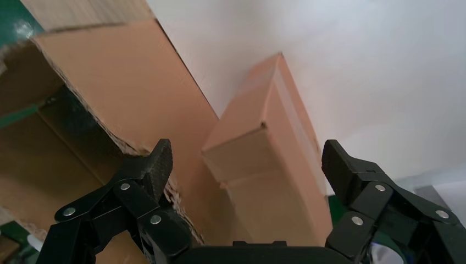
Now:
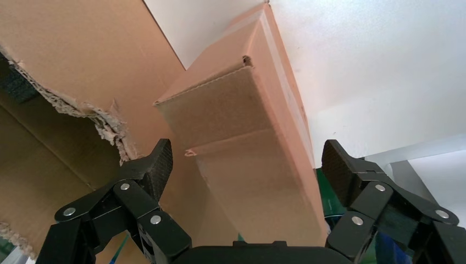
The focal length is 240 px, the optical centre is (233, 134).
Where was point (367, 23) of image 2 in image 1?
[369, 66]
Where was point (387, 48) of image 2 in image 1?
[389, 85]
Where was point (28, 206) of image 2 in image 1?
hidden
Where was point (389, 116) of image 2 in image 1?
[400, 145]
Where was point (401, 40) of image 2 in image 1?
[402, 79]
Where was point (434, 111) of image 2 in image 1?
[443, 140]
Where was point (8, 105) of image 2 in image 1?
[68, 140]
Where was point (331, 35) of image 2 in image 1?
[338, 77]
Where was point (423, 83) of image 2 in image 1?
[428, 115]
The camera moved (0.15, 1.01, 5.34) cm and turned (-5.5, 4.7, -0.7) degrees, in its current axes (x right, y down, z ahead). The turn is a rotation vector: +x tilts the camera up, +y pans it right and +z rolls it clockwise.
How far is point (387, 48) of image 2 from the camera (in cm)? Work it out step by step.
Match in image 1: (389, 85)
Lens distortion: small
With the camera's turn undone = (389, 85) rotated by (5.5, -4.7, 0.7) degrees = (366, 65)
Disparity in x = 366 - 387 = -21 px
Pixels from centre = 366 - 233 = 133 px
Depth = (focal length * move right - pixels from centre * move ahead) / disparity = (240 * 0.15 - 133 * 5.34) / (-21) = (36 - 710.22) / (-21) = -674.22 / (-21) = 32.1 cm
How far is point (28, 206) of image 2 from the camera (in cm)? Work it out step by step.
Match in image 1: hidden, so can't triangulate
Depth ≈ 37.1 cm
